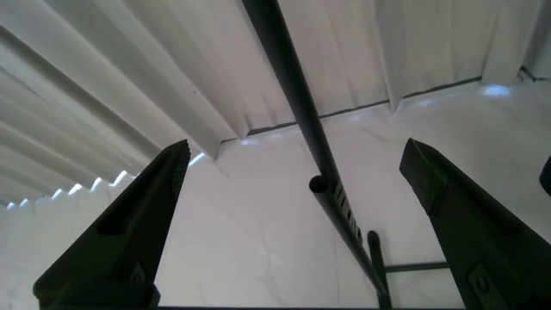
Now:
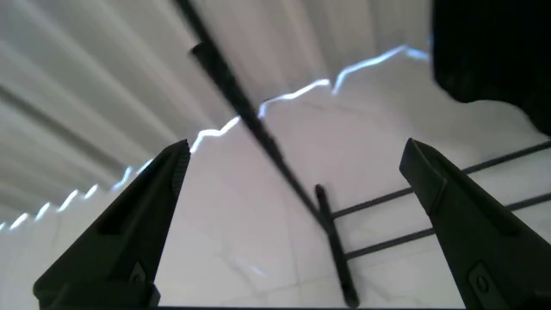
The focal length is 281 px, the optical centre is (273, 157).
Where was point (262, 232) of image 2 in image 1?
[307, 265]
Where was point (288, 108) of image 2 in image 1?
[347, 133]
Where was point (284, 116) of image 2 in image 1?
[341, 140]
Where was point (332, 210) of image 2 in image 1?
[385, 263]
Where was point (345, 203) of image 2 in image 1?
[400, 258]
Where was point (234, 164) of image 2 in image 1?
[283, 184]
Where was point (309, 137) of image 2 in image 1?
[366, 171]
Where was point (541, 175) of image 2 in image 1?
out of view
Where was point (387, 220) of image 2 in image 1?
[444, 286]
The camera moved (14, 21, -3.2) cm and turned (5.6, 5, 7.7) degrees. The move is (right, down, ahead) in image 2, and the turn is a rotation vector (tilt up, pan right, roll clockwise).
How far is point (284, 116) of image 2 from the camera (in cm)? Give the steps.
In image 1: (341, 140)
Lens distortion: small
Corrected for the turn = (341, 140) rotated by (-5.6, -5, -7.7) degrees = (314, 160)
Parallax in y = 160 − 116 = 44 px
Pixels from centre = 160 − 157 = 3 px
Depth = (focal length × move down − pixels from centre × move ahead) ÷ parallax = (281 × 21 − 3 × (-3.2)) ÷ 44 = (5901 − (-9.6)) ÷ 44 = 5910.6 ÷ 44 = 134.3 cm
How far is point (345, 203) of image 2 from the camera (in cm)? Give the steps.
In image 1: (400, 258)
Lens distortion: small
Corrected for the turn = (400, 258) rotated by (-5.6, -5, -7.7) degrees = (390, 269)
Parallax in y = 269 − 203 = 66 px
Pixels from centre = 269 − 157 = 112 px
Depth = (focal length × move down − pixels from centre × move ahead) ÷ parallax = (281 × 21 − 112 × (-3.2)) ÷ 66 = (5901 − (-358.4)) ÷ 66 = 6259.4 ÷ 66 = 94.8 cm
